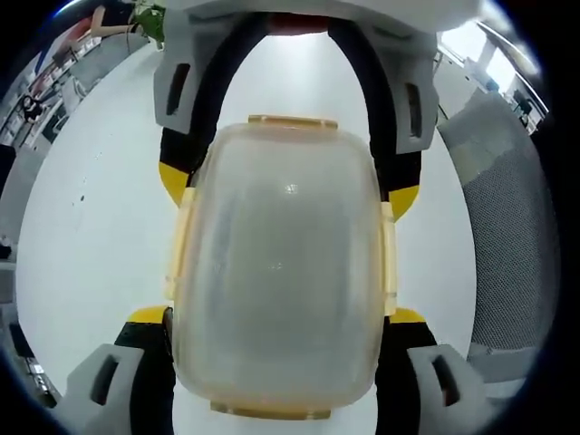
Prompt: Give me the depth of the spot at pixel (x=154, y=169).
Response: approx. 187 millimeters

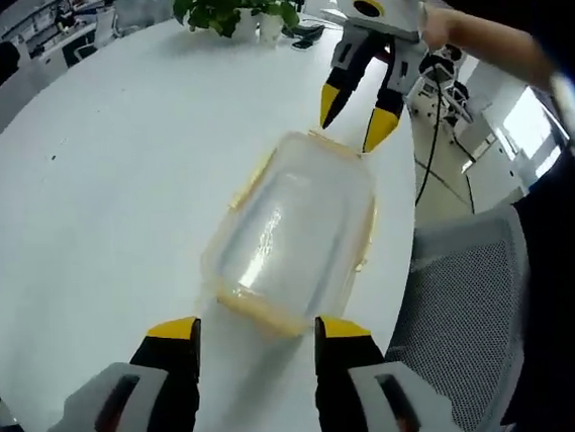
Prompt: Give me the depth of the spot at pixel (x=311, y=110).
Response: approx. 354 millimeters

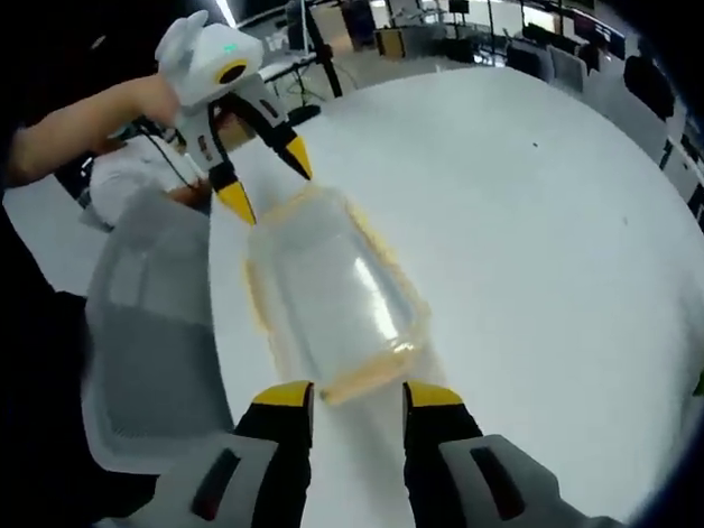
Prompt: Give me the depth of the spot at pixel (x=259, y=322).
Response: approx. 255 millimeters

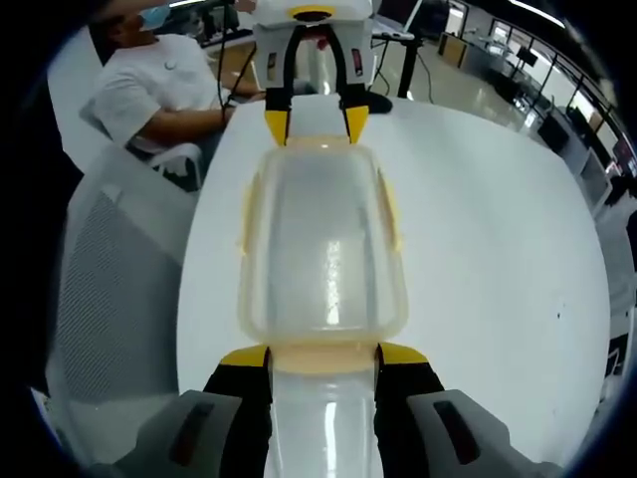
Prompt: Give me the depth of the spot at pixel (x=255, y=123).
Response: approx. 329 millimeters

